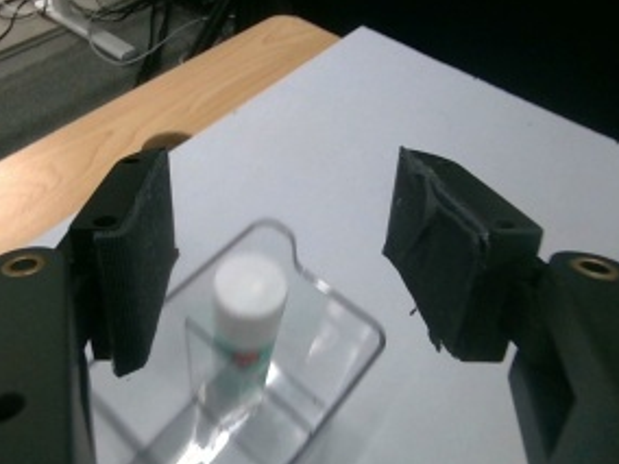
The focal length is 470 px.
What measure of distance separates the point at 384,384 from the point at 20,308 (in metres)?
0.214

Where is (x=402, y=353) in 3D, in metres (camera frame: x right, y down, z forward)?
(0.049, 0.066, 0.263)

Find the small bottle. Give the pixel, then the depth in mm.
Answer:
(243,334), 160 mm

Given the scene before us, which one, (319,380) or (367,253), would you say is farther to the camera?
(367,253)

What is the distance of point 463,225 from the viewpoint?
91 millimetres

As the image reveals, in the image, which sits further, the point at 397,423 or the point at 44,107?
the point at 44,107

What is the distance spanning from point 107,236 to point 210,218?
0.738 ft

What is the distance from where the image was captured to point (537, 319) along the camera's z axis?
0.084 metres

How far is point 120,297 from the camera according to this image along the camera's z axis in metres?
0.081

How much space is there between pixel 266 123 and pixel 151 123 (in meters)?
0.098

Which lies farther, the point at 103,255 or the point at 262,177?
the point at 262,177

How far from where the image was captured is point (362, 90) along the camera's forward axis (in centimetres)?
41.9

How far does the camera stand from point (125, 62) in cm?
144.3

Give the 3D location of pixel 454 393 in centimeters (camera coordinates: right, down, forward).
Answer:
(7.3, 8.3, 25.4)

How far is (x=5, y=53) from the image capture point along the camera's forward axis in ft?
4.596

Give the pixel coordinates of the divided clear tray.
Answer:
[349,347]

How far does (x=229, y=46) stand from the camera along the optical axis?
1.545ft

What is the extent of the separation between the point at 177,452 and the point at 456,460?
5.16 inches

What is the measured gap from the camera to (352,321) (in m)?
0.255
